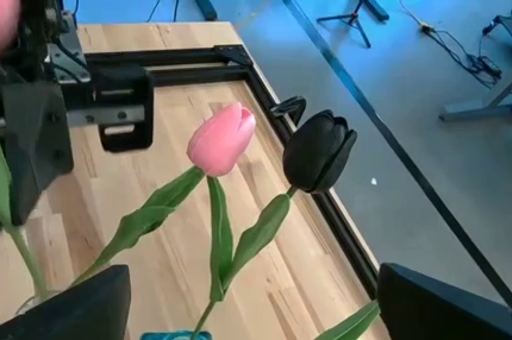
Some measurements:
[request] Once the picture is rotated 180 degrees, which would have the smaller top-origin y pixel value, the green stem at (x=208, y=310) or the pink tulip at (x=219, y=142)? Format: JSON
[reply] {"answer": "the green stem"}
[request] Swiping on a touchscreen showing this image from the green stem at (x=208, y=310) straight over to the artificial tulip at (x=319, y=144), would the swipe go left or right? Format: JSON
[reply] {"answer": "right"}
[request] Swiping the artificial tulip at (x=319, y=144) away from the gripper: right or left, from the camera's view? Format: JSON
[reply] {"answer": "right"}
